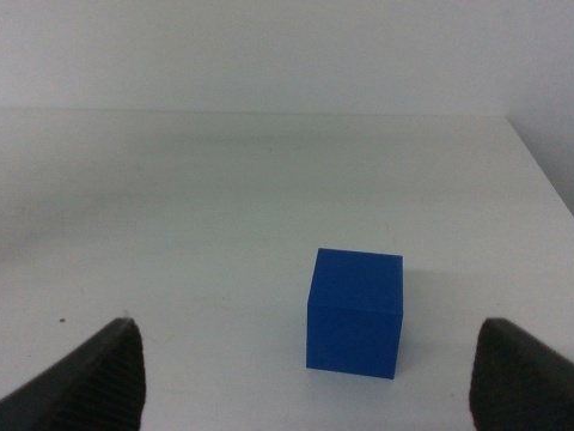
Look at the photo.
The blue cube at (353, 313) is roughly 48mm across.
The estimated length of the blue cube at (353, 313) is 68mm.
